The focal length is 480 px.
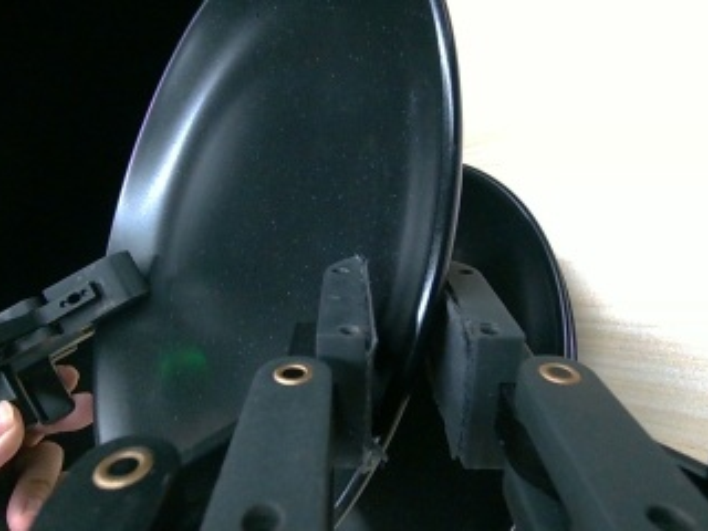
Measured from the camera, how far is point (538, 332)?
0.169m

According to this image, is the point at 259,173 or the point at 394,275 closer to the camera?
the point at 394,275

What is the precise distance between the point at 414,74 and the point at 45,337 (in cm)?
19.6

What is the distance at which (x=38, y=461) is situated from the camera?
21.8cm

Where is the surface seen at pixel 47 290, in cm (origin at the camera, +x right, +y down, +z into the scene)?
(-13.7, 1.1, 21.3)

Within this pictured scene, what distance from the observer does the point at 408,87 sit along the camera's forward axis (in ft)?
0.335

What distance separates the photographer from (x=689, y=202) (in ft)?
0.584

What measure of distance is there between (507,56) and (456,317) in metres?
0.253

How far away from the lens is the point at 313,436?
0.190 ft

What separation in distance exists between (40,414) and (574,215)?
25.4 centimetres

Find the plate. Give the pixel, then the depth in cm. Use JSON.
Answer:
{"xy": [297, 189], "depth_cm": 16.4}

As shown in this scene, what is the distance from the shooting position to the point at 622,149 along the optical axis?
206 millimetres

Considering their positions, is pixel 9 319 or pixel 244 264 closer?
pixel 244 264

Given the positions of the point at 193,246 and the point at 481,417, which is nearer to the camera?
the point at 481,417

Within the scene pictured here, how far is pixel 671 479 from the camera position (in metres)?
0.050

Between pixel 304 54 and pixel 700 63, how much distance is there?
6.47 inches

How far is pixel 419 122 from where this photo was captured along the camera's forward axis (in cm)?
9.6

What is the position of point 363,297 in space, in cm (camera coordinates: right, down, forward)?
(0.2, 0.6, 8.5)
